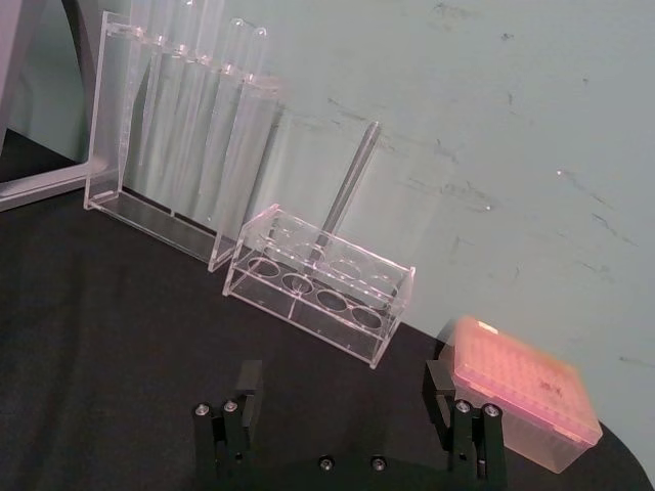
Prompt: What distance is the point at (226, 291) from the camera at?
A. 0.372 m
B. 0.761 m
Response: A

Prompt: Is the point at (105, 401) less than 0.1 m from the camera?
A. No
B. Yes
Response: A

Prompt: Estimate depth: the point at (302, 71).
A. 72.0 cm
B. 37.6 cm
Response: B

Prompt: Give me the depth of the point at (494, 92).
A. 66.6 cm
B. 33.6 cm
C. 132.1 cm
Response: B

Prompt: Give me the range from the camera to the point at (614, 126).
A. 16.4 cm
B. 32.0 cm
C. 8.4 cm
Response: B

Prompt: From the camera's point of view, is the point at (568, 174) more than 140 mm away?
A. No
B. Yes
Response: B

